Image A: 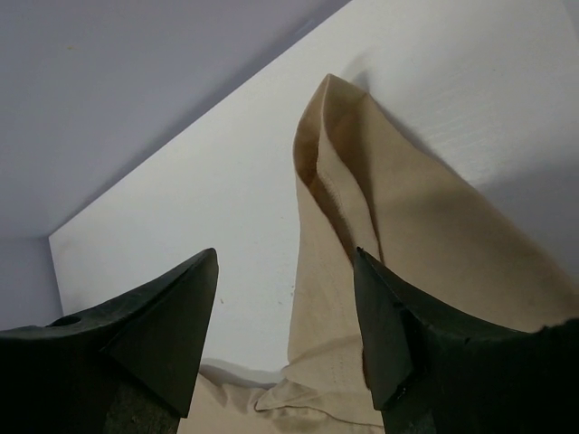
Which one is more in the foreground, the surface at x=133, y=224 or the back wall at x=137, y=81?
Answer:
The back wall at x=137, y=81
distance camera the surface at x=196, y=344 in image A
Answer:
4.8 inches
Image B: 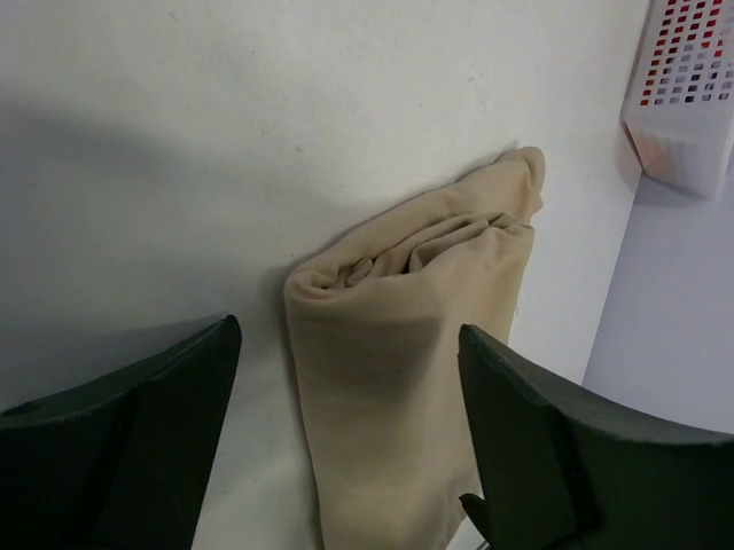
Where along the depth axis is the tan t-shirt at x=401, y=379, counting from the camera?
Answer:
6.5 inches
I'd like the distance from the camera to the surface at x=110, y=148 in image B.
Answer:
4.5 inches
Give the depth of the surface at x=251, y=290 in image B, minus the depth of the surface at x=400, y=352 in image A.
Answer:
3.1 inches
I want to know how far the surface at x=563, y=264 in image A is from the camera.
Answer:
5.2 inches
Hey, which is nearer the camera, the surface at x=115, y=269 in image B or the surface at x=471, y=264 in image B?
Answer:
The surface at x=115, y=269 in image B
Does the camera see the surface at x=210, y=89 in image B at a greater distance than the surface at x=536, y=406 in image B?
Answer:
Yes
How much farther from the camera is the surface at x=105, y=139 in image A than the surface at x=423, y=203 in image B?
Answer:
3.0 inches
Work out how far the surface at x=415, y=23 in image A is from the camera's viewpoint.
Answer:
6.2 inches
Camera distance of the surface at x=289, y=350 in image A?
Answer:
9.0 inches
